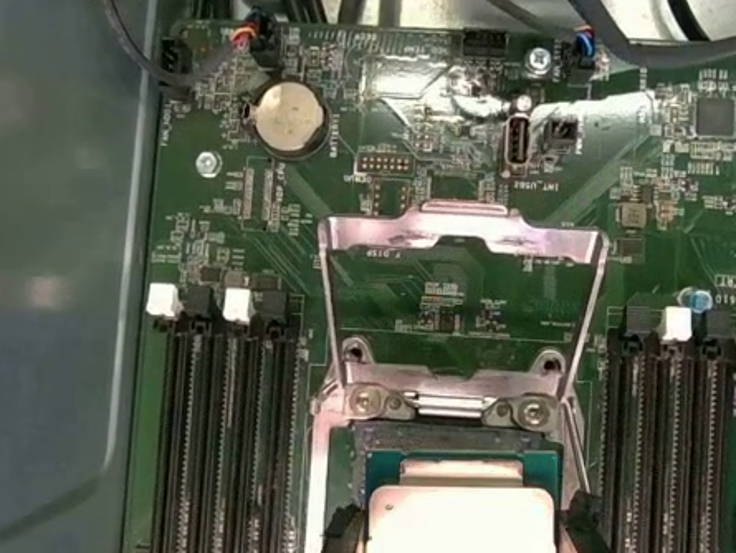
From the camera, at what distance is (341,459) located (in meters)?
0.187

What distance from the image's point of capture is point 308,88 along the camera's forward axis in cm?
18.9

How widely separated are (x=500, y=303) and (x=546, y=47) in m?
0.077

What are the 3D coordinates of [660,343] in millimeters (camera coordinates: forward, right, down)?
(170, 79, 18)

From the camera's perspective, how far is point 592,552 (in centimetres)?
12.6

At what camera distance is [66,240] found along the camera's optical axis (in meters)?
0.164

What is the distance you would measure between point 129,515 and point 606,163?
17.0 centimetres

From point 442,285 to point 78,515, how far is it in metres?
0.113

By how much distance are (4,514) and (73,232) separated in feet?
0.212

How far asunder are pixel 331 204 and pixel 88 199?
0.064 metres

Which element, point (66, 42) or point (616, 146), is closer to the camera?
point (66, 42)

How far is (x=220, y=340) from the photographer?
0.621ft

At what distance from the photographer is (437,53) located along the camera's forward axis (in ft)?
0.627

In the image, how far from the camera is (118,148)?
18.4 cm

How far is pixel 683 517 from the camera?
0.175 metres

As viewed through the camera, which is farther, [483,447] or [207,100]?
[207,100]

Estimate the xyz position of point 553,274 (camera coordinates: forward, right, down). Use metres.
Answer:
(0.185, 0.053, -0.001)

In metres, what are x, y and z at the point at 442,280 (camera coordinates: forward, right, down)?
(0.189, 0.022, 0.001)

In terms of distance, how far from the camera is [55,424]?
0.164 meters

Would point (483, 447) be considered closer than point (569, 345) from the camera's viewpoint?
Yes

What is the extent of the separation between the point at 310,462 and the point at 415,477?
1.80 inches
